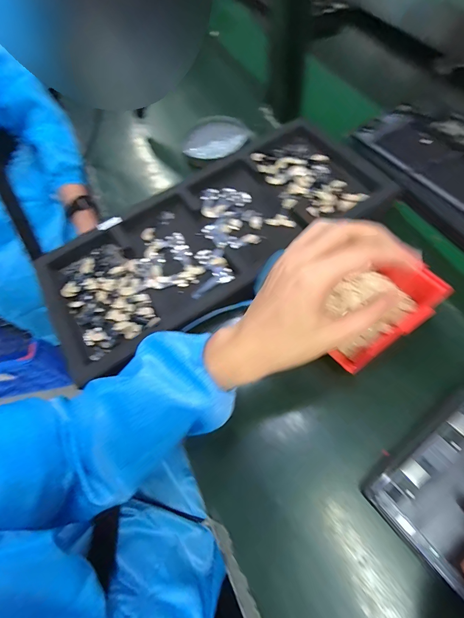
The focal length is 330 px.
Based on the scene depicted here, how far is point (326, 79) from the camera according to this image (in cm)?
72.7

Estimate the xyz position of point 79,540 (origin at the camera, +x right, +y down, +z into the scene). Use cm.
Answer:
(-19.0, 29.0, 40.9)

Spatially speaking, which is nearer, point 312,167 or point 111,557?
point 111,557

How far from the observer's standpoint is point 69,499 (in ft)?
1.065

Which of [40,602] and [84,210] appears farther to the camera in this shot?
[84,210]

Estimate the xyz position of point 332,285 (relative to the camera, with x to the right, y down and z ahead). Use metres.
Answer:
(0.073, -0.017, 0.237)

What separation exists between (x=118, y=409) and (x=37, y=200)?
51.5 centimetres

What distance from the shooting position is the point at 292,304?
244 mm

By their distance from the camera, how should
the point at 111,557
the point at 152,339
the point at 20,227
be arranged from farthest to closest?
1. the point at 20,227
2. the point at 111,557
3. the point at 152,339

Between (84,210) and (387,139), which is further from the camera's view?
(84,210)

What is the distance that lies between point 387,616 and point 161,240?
0.476 m

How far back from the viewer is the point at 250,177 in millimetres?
508

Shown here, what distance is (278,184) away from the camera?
49.8 cm

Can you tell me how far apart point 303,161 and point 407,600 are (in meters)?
0.535

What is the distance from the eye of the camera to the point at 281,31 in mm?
465

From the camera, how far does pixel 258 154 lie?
1.676 feet

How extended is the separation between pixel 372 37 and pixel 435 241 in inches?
24.06

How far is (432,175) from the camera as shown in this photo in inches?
18.47

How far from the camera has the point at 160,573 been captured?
40.7cm

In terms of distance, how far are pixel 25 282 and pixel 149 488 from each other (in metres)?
0.442

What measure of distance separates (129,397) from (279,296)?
0.154 metres

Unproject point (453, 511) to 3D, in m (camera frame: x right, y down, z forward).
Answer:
(0.196, 0.179, 0.289)

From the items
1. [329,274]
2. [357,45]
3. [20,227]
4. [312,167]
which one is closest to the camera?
[329,274]
